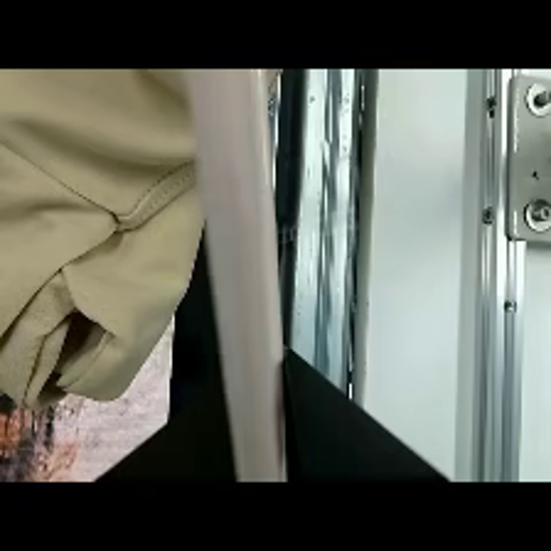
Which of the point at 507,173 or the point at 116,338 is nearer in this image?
the point at 116,338

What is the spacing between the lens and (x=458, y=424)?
34.1 cm

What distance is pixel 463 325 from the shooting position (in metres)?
0.34

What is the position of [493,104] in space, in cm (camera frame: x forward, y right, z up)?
(34.1, 13.6, 10.4)

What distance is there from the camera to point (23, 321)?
0.24 m

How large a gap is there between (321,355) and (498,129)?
0.17m

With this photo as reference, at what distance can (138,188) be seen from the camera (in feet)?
0.77

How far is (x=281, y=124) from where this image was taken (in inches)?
12.57

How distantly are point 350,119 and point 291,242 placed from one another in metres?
0.08

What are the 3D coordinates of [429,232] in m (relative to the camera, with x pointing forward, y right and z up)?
(0.339, 0.098, 0.030)

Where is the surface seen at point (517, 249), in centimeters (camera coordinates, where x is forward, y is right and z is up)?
(34.6, 15.2, 2.0)

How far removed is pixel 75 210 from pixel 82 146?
0.084ft

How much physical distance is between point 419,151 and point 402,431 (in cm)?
16.0

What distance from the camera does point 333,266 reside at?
32.5 cm

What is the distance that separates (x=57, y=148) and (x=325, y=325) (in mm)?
168

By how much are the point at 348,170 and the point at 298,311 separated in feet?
0.27

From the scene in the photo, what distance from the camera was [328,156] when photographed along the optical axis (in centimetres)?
32.6

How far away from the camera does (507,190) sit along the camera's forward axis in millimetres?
340

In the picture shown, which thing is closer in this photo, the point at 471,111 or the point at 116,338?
the point at 116,338

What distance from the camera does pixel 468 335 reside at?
34.3cm
